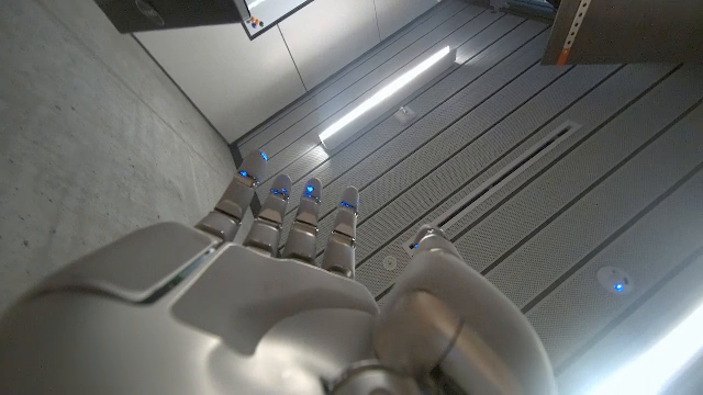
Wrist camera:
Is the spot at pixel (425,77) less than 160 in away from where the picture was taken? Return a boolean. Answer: True
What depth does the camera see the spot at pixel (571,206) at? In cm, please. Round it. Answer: 120 cm.
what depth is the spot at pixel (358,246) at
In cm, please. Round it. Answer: 144 cm.
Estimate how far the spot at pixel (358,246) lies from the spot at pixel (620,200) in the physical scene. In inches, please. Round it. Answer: 51 in.
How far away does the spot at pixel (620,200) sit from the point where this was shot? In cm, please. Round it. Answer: 116 cm.
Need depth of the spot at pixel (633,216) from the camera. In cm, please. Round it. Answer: 112 cm.
